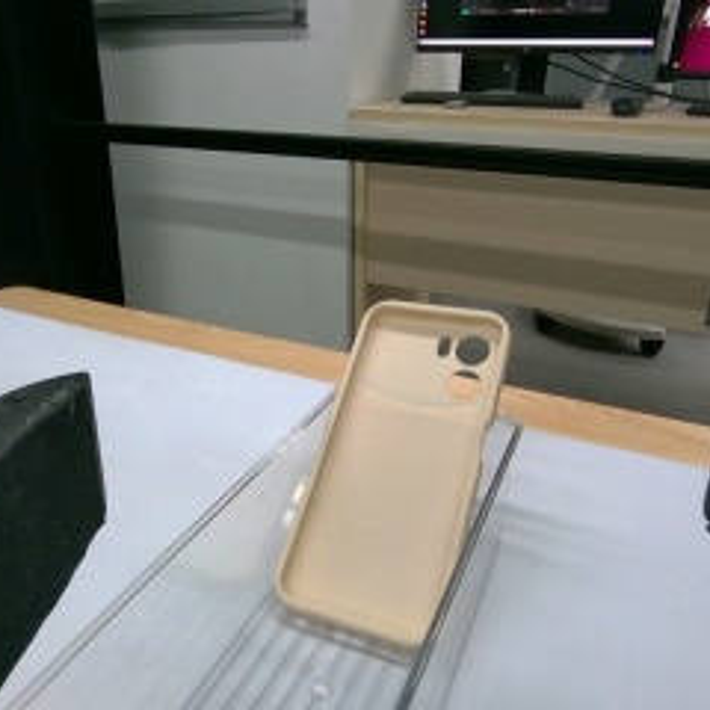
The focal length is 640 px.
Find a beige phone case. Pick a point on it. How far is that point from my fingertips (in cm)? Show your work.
Where the fingertips would meet: at (395, 403), depth ≈ 11.2 cm
Beige phone case: at (380, 531), depth ≈ 30.3 cm
Ahead = object depth - fingertip depth = 30.3 - 11.2 = 19.1 cm
Right of the fingertips ≈ 0.8 cm
Down from the fingertips ≈ 7.5 cm
Total distance = sqrt(ahead^2 + right^2 + down^2) = sqrt(19.1^2 + 0.8^2 + 7.5^2) = 20.5 cm
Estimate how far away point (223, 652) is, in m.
0.278
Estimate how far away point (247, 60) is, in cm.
150.9
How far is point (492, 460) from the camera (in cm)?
31.6
